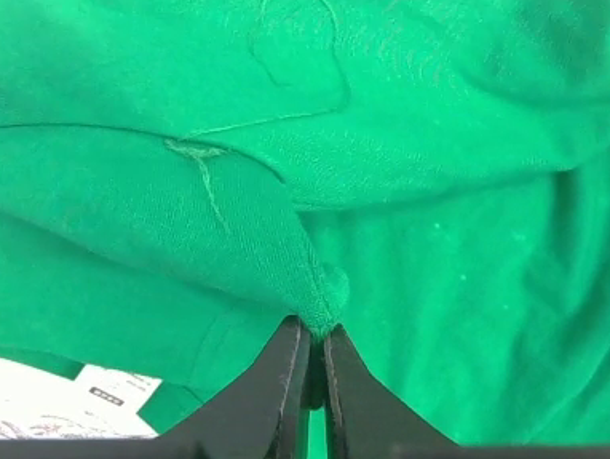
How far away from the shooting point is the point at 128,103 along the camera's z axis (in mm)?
211

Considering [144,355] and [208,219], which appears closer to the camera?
[208,219]

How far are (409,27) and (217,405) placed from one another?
0.176m

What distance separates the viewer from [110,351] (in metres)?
0.244

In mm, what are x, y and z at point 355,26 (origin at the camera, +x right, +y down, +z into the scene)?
(18, -72, 225)

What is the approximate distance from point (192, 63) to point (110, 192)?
0.052 meters

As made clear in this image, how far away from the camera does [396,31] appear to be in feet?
0.749

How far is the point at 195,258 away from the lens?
21.1cm

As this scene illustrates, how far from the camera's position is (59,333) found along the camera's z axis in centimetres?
24.1

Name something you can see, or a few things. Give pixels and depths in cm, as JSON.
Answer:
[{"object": "green t-shirt", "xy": [459, 111], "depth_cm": 24.0}]

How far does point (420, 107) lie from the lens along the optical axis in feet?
0.777

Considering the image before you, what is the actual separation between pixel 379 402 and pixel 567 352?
22.7 cm

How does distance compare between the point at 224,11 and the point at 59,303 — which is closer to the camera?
the point at 224,11

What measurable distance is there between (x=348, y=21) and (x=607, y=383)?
0.700 feet

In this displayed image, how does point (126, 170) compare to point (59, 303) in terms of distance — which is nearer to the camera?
point (126, 170)

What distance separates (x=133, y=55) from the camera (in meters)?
0.209

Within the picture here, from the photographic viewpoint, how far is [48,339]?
0.240m

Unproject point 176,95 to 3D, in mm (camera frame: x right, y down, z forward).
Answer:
(-43, -45, 215)
